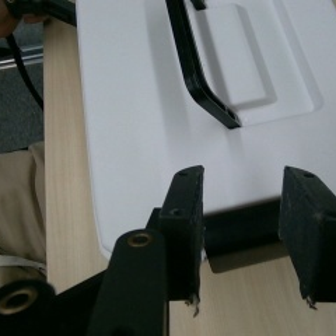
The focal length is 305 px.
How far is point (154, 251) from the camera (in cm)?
6.6
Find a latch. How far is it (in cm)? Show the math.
Pixel: (241, 234)
Opposite edges: (238, 207), (248, 248)
Size in the image = sqrt((248 - 238)^2 + (248 - 207)^2) = 42 px
Real size: about 2.1 cm
Depth = focal length * real size / size in the image = 305 * 2.1 / 42 = 15.2 cm
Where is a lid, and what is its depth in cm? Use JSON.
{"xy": [147, 105], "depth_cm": 18.1}
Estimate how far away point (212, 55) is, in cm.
19.4
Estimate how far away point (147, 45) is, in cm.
19.7
